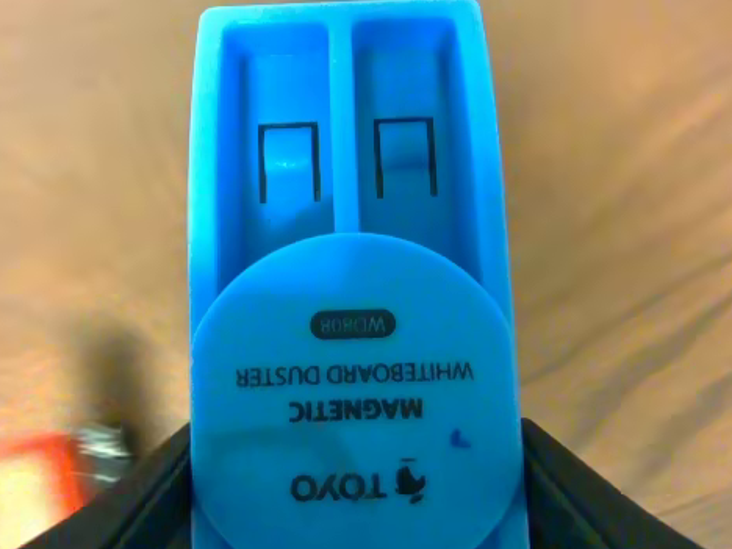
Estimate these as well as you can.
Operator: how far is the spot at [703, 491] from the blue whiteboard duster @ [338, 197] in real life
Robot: 15.5 cm or so.
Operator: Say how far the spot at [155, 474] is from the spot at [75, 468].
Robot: I'd say 10.8 cm.
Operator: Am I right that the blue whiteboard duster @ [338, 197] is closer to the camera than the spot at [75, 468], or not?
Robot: Yep
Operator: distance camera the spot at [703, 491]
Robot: Estimated at 15.8 cm.
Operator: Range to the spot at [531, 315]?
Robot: The camera is 16.6 cm from the spot at [531, 315].
